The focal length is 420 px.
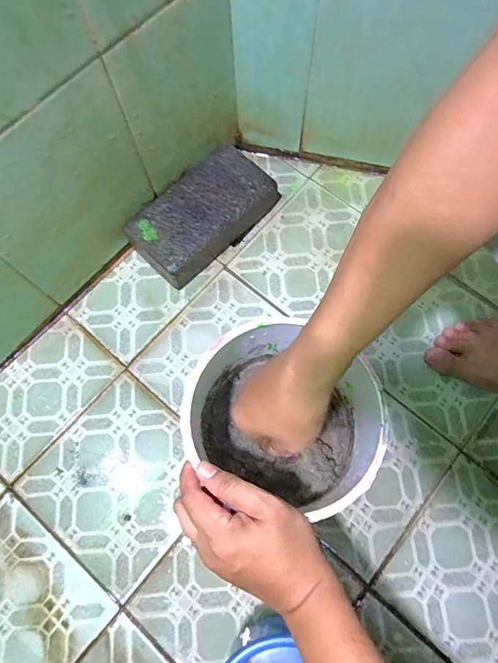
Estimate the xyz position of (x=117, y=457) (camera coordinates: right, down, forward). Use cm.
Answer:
(-16.9, 16.2, 54.4)

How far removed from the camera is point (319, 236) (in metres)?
0.645

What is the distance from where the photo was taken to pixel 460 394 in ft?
1.859

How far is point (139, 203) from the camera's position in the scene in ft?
1.939

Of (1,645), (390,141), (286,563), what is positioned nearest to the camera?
(286,563)

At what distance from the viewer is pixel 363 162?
2.175 ft

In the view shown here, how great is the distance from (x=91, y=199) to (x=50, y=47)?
0.176m

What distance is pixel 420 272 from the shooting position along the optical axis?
0.241 m

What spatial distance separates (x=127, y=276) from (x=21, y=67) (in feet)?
1.021

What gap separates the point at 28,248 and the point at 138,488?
1.041ft

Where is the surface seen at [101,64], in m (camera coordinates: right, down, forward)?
(-0.144, -0.260, 0.414)

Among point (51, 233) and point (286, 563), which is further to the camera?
point (51, 233)

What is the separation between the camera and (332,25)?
1.567 ft

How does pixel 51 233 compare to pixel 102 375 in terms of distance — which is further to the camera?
pixel 102 375

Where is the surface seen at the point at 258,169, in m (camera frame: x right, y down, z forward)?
(0.013, -0.238, 0.621)

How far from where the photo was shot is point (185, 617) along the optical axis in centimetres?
48.8

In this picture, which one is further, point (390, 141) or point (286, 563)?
point (390, 141)

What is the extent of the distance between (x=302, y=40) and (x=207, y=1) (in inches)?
4.59

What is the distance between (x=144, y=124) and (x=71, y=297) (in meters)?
0.259

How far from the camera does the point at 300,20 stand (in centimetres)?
48.3

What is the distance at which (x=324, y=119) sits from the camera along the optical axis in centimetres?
59.5

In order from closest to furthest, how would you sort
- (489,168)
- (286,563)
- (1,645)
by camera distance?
1. (489,168)
2. (286,563)
3. (1,645)

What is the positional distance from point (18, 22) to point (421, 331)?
55.2 cm
